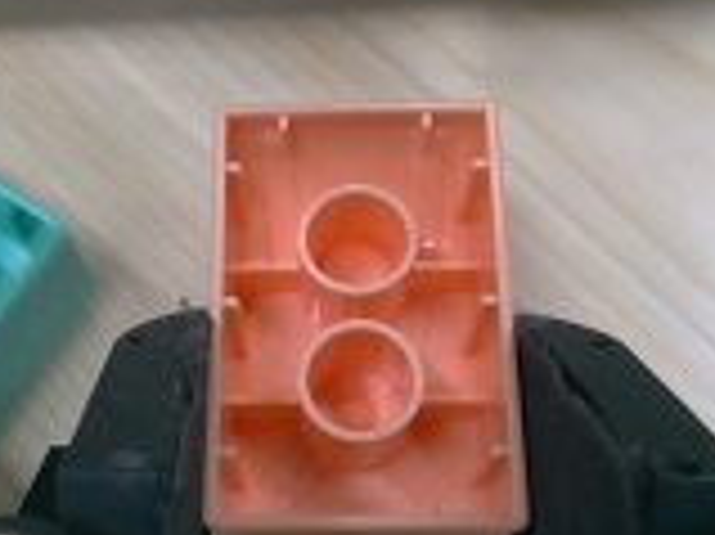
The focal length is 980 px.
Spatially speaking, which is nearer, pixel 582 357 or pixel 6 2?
pixel 582 357

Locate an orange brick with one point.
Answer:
[361, 240]

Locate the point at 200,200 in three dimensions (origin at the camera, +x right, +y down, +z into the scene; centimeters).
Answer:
(-2.2, -0.9, 13.5)

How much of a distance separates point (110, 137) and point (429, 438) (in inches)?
2.83

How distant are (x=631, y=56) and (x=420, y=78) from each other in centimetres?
3.0

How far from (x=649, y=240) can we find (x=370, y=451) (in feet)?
0.206

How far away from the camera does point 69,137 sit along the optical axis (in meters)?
0.139

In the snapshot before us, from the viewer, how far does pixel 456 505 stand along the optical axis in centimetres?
9.0

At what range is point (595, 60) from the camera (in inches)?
5.70

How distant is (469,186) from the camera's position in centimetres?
10.1

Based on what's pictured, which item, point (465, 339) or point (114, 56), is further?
point (114, 56)

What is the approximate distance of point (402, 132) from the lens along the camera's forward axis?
0.102 metres

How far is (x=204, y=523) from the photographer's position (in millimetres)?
83

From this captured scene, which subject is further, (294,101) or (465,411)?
(294,101)

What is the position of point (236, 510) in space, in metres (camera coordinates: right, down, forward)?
(-0.011, 0.022, 0.088)

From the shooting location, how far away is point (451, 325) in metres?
0.098

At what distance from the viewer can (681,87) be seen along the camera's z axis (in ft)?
0.470

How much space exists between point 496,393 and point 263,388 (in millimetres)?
22
